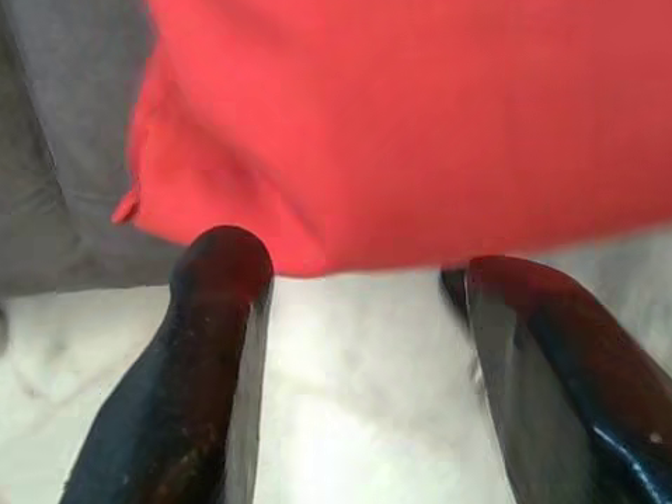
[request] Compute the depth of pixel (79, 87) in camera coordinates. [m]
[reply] 0.242 m
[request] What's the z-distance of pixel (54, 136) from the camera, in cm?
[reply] 25.2 cm
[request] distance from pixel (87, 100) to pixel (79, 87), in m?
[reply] 0.007 m
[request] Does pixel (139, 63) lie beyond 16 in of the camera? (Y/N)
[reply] N
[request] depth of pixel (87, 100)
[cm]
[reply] 24.2 cm
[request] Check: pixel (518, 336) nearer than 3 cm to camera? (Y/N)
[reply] N
